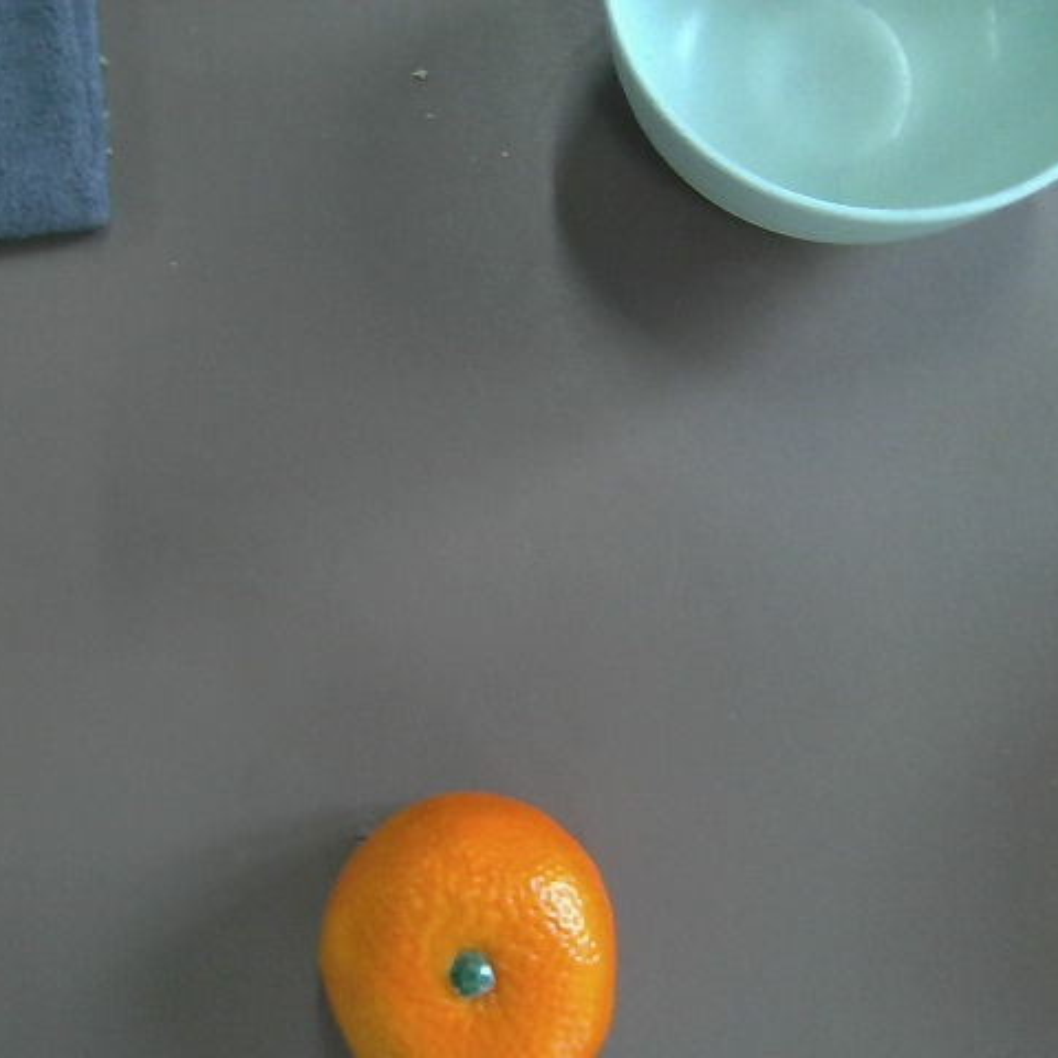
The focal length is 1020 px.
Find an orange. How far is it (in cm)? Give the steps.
Position in the image: (468, 920)
Opposite edges: (325, 924), (613, 924)
Size in the image = 613 - 325 = 288 px
Physical size ≈ 6.6 cm
Distance from the camera = focal length · physical size / size in the image = 1020 · 6.6 / 288 = 23.4 cm
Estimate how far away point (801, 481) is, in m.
0.29
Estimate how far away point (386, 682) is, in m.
0.28
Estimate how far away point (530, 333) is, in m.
0.29
